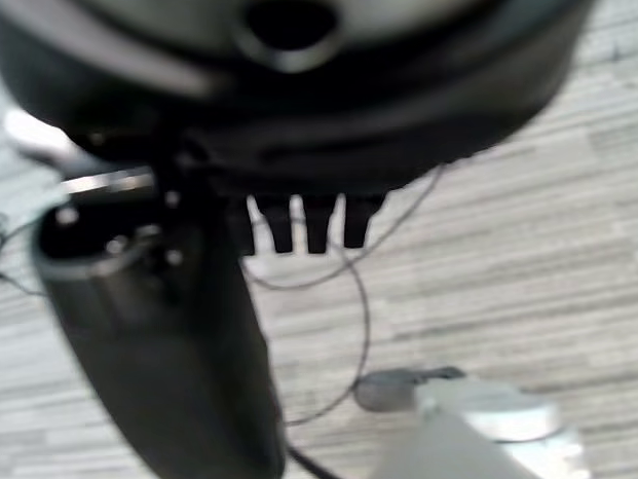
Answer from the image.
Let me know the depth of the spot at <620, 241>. 57.2 cm
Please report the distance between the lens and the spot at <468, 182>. 64.7 cm
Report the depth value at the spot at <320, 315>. 65.4 cm
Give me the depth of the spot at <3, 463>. 75.7 cm
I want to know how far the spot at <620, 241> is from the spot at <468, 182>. 28.1 cm
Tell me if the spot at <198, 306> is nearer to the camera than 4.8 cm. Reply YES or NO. NO
